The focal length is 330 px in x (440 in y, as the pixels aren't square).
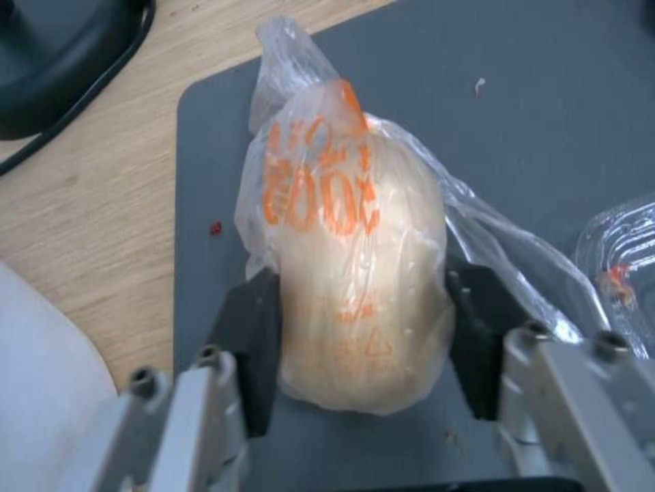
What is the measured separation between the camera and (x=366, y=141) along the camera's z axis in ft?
0.371

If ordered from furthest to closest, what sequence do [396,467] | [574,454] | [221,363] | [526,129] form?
1. [526,129]
2. [396,467]
3. [221,363]
4. [574,454]

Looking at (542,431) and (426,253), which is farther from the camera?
(426,253)

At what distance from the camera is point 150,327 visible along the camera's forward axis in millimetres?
200

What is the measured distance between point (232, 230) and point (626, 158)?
0.221 metres

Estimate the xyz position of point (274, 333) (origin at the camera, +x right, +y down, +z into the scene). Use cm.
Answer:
(-1.6, 2.0, 10.3)

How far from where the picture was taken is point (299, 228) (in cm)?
10.9

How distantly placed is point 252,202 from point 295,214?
0.029 metres

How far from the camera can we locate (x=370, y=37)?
0.811ft

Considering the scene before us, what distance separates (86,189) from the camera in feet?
0.819

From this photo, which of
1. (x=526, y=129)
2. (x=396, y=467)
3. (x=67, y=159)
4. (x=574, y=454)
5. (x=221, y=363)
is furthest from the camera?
(x=67, y=159)

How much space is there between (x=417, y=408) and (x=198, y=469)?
0.113m

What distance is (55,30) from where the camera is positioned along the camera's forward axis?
29.1 centimetres

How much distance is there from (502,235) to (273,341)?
12.9 cm

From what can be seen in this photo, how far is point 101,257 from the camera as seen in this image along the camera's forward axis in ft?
0.738

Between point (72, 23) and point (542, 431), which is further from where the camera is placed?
point (72, 23)

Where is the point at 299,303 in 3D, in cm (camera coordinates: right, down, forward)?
(-0.9, 1.3, 10.9)

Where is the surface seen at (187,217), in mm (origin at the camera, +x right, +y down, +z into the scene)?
(-93, -15, 220)

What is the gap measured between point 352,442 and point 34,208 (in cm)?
27.2

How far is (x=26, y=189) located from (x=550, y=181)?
0.369 meters

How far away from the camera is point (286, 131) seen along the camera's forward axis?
4.94 inches

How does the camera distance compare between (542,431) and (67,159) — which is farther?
(67,159)

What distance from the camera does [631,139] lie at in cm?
17.8
